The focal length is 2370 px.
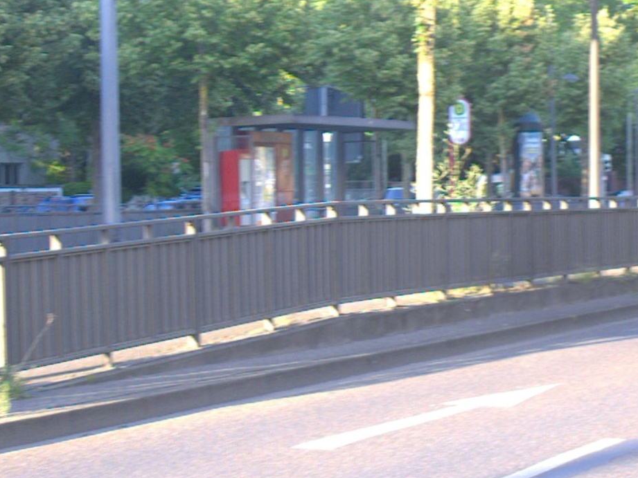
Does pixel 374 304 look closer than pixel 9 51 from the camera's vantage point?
Yes

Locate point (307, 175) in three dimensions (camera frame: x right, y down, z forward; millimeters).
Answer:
(-235, -1367, 51159)

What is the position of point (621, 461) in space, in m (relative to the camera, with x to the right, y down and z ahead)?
(1.68, 1.23, 13.37)

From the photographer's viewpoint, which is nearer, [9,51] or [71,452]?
[71,452]

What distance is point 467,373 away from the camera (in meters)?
19.4

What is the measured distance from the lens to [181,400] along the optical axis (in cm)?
1529

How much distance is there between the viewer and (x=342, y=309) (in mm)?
19878

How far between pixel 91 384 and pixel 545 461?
12.0 ft

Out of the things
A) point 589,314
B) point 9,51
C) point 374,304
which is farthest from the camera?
point 9,51

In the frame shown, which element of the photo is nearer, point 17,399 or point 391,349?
point 17,399

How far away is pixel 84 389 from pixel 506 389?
154 inches

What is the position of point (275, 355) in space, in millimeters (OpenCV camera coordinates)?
(-333, 882, 18128)

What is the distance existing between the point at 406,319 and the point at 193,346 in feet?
11.8

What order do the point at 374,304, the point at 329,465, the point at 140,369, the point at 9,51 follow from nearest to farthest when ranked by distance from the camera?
1. the point at 329,465
2. the point at 140,369
3. the point at 374,304
4. the point at 9,51

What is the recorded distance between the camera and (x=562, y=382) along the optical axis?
1861 centimetres

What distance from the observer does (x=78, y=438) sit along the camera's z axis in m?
13.9

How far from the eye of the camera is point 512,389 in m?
17.9

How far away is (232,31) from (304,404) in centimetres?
3064

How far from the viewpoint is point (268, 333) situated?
18.8 metres

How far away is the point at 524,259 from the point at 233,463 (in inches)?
461

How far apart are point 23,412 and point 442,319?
8488 mm

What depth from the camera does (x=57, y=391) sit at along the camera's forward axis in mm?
15143

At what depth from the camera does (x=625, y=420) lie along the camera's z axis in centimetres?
1556
